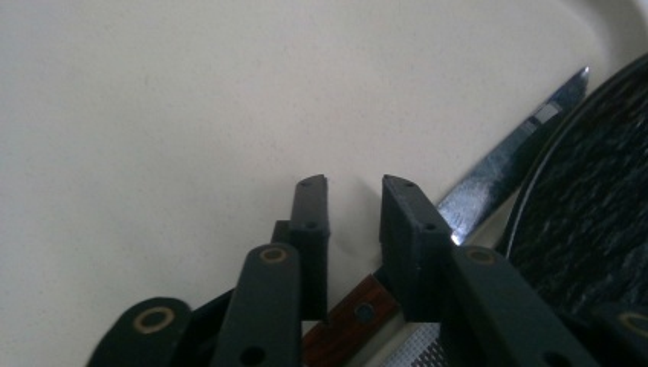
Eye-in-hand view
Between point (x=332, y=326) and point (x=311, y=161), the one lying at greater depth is point (x=311, y=161).
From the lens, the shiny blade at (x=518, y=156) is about 11.6 centimeters away.
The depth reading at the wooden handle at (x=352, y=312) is 10.5 centimeters.
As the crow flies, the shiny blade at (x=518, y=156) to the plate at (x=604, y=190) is 2.6 centimeters.
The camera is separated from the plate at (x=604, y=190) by 9.9 centimeters.
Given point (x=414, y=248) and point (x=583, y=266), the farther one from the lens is point (x=583, y=266).
